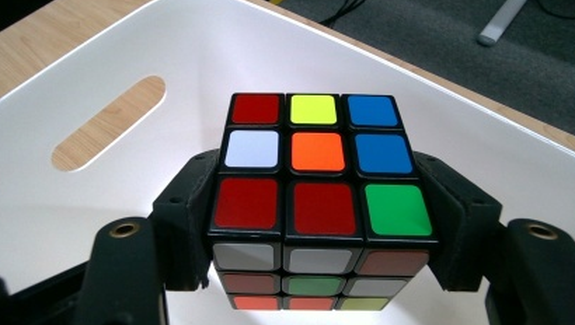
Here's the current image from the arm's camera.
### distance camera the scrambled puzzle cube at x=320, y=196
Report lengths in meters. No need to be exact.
The scrambled puzzle cube at x=320, y=196 is at a depth of 0.08 m.

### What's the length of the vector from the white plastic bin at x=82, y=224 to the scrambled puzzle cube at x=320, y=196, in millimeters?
The estimated distance from the scrambled puzzle cube at x=320, y=196 to the white plastic bin at x=82, y=224 is 197 mm.

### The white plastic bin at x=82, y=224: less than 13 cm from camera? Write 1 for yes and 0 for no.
0

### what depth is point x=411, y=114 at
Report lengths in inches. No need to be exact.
Point x=411, y=114 has a depth from the camera of 6 in.

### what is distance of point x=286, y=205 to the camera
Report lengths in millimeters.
The camera is separated from point x=286, y=205 by 79 mm.

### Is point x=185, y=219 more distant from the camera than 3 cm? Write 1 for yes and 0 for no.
1

